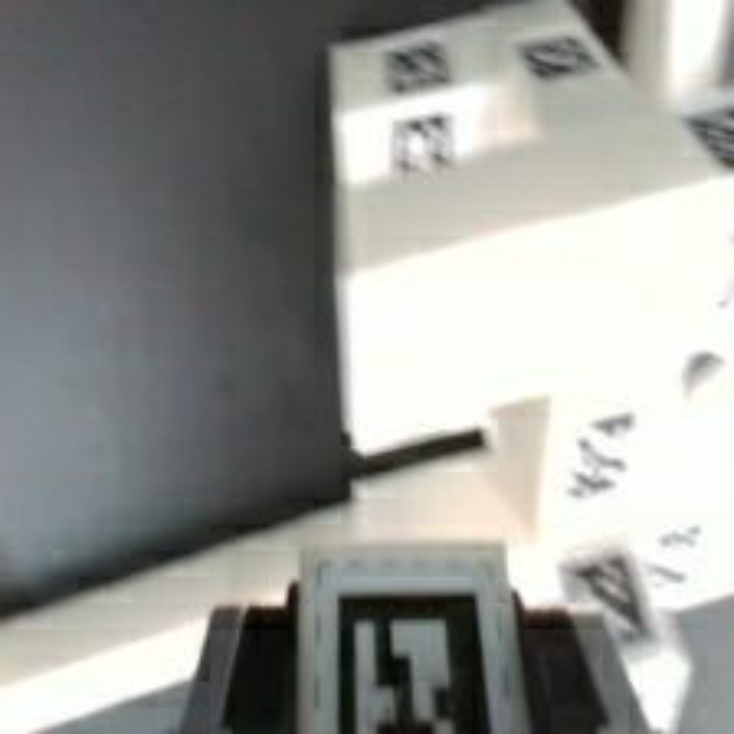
what is distance of the surface at column 506, row 319 to the camera
14.0 centimeters
please estimate depth for the surface at column 119, row 365
25.2 centimeters
Can you tell me whether the surface at column 149, row 312 or the surface at column 673, row 309 is closer to the camera?
the surface at column 673, row 309
